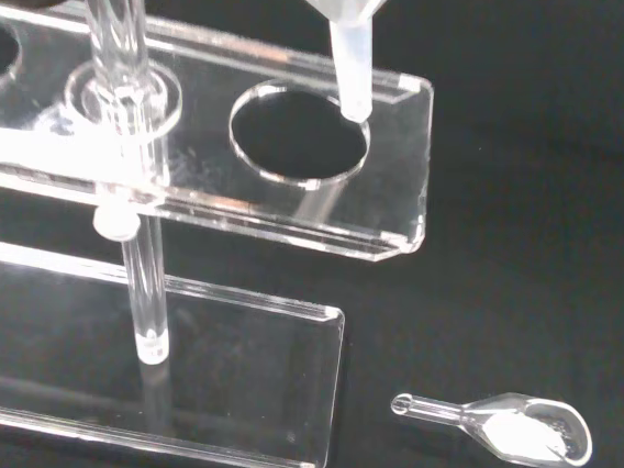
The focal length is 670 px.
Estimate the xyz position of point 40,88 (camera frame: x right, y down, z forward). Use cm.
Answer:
(-8.5, -4.6, 21.3)

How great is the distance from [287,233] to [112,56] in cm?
7.4

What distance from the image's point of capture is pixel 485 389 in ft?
1.25

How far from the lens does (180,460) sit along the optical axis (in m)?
0.34

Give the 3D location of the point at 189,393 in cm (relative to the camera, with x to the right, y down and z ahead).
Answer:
(-6.4, 8.4, 35.5)

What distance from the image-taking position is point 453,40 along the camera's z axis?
0.57m

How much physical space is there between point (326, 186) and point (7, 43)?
0.385 ft

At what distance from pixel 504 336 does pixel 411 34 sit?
28.1cm

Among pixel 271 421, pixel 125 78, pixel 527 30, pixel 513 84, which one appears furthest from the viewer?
pixel 527 30

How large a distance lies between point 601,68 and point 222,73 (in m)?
0.46

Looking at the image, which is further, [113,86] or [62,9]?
[62,9]

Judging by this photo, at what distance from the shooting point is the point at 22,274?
0.38m

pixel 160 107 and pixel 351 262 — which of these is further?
pixel 351 262

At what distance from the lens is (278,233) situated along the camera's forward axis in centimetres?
20.1

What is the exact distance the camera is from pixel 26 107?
0.21 m

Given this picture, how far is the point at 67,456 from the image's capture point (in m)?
0.33

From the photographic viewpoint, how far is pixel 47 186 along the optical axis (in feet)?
0.66
